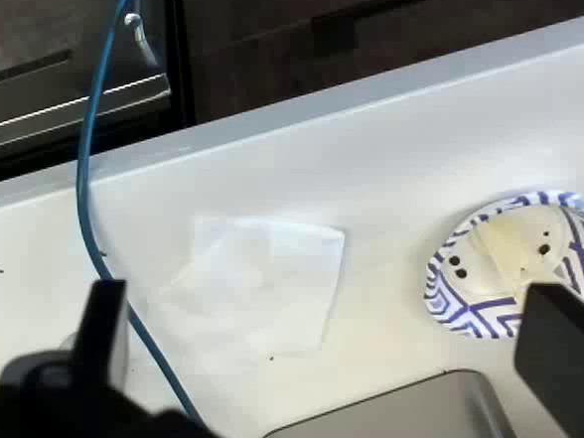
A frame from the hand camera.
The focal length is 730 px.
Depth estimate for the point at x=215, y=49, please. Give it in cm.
80.7
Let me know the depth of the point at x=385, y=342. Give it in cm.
69.2
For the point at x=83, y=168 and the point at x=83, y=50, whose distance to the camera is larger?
point at x=83, y=50
